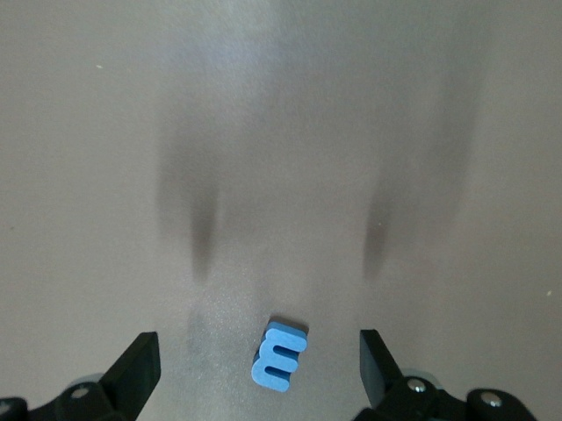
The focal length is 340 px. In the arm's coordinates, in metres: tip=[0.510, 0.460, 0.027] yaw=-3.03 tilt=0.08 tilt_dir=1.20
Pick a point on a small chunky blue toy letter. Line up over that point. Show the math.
Small chunky blue toy letter: pixel (276, 360)
Where the gripper would land: (265, 305)
Gap right in the image ≈ 0.006 m
Gap up in the image ≈ -0.028 m
Image right, in the arm's axes = (cos(yaw), sin(yaw)) = (cos(-3.03), sin(-3.03)) = (-0.994, -0.111)
Image up, in the arm's axes = (-sin(yaw), cos(yaw)) = (0.111, -0.994)
Move = gap right × image right + gap up × image up = 0.006 × (-0.994, -0.111) + (-0.028) × (0.111, -0.994) = (-0.009, 0.027) m
New position = tip + move = (0.510, 0.460) + (-0.009, 0.027) = (0.501, 0.487) m
Distance to move = √((-0.009)² + 0.027²) = 0.028 m
Lined up before moving (within 0.02 m)? 0.028 ≥ 0.02, so no
